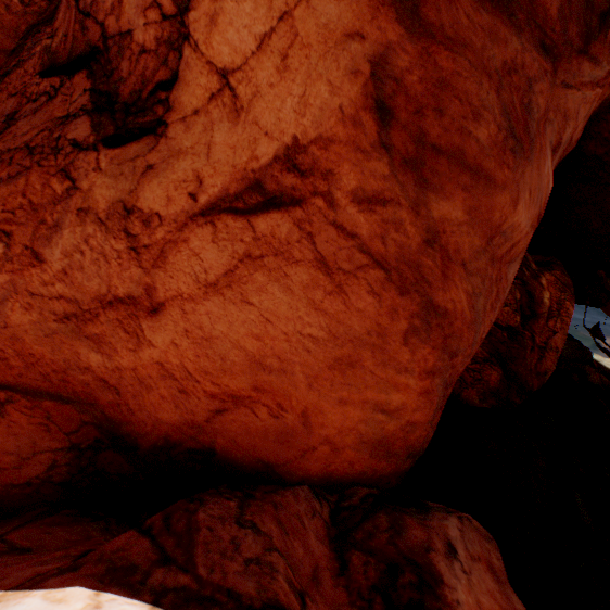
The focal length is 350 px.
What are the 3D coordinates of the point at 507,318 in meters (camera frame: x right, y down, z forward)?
(8.03, 0.52, 14.09)

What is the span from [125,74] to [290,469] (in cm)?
944

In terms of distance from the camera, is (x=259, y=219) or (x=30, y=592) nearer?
(x=30, y=592)

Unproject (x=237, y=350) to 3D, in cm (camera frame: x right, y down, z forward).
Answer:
(-138, 90, 702)

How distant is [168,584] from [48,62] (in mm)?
11712

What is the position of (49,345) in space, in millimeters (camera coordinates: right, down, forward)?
(-5398, 851, 7170)

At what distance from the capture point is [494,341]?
547 inches

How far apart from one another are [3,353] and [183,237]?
15.1ft

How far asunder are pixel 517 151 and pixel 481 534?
27.7 feet

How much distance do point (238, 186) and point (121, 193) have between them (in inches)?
93.6

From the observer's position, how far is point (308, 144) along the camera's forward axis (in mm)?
6383

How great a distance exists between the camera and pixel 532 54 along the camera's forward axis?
297 inches

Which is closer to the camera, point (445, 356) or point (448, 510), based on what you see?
point (445, 356)

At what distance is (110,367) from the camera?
7364 millimetres

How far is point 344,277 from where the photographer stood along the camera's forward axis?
6854 millimetres

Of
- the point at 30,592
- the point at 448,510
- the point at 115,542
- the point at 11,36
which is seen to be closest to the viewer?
the point at 30,592

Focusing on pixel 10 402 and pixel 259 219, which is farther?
pixel 10 402

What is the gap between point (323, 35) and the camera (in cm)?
612

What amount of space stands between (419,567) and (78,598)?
5353mm

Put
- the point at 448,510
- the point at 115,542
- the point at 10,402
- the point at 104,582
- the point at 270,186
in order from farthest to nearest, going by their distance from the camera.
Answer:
the point at 448,510, the point at 10,402, the point at 270,186, the point at 115,542, the point at 104,582

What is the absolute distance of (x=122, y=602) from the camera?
159 inches

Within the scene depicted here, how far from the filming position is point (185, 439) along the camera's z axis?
7.64m

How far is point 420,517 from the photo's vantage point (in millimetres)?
7899
